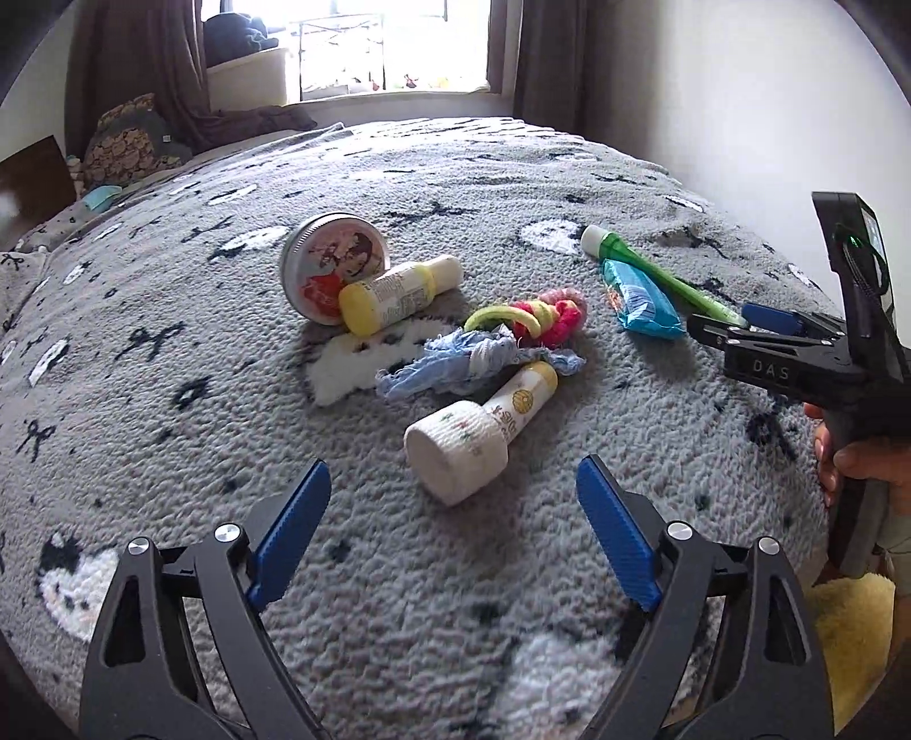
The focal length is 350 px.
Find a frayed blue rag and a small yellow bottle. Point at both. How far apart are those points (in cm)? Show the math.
Frayed blue rag: at (473, 364), depth ≈ 15.7 cm
Small yellow bottle: at (399, 293), depth ≈ 19.2 cm
Offset in the image plane ≈ 5.6 cm
Depth offset = 19.2 − 15.7 = 3.5 cm
Total distance = √(offset in the image plane² + depth offset²) = √(5.6² + 3.5²) = 6.6 cm
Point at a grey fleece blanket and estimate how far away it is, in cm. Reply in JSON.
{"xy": [171, 433], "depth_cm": 14.3}
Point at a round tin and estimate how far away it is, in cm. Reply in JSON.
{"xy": [333, 264], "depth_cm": 18.8}
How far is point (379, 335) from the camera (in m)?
0.199
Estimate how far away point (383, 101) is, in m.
1.208
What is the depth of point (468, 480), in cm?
11.9
